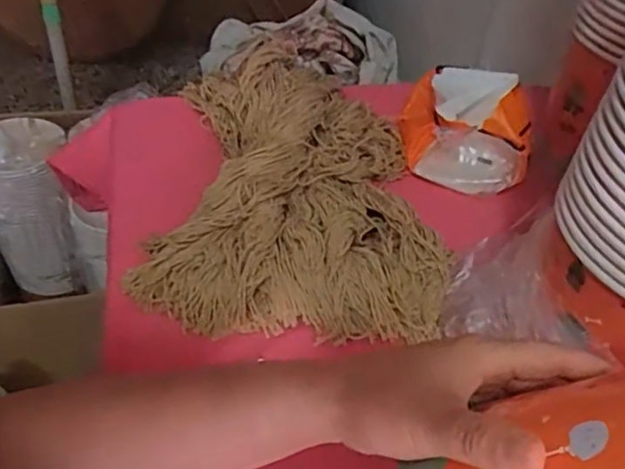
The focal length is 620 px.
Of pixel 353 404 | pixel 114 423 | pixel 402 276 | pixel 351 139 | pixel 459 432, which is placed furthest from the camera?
pixel 351 139

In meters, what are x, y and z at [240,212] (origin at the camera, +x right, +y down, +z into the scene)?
(-0.055, -0.017, 0.478)

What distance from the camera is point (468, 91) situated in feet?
1.970

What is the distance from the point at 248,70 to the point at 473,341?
425 mm

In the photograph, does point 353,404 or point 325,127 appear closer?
point 353,404

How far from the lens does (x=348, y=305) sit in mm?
459

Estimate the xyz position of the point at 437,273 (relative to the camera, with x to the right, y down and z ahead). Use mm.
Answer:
(101, 32, 493)

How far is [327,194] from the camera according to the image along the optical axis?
501 millimetres

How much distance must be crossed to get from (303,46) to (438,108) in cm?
61.5

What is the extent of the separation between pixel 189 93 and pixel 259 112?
0.120 meters

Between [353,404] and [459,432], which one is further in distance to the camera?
[353,404]

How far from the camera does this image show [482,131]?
0.583 metres

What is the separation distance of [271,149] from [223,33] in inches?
32.63

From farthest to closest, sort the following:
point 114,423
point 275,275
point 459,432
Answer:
point 275,275, point 114,423, point 459,432

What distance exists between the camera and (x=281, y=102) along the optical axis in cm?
57.8

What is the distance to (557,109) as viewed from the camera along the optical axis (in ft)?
2.052

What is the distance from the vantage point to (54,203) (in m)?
1.111

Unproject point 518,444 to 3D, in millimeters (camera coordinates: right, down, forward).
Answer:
(72, 73, 209)

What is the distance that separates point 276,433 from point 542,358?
12.7 centimetres

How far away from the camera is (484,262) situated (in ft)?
1.547

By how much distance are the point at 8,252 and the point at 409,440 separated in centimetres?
111.0

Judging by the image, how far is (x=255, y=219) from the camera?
47.0 centimetres

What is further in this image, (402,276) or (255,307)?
(402,276)
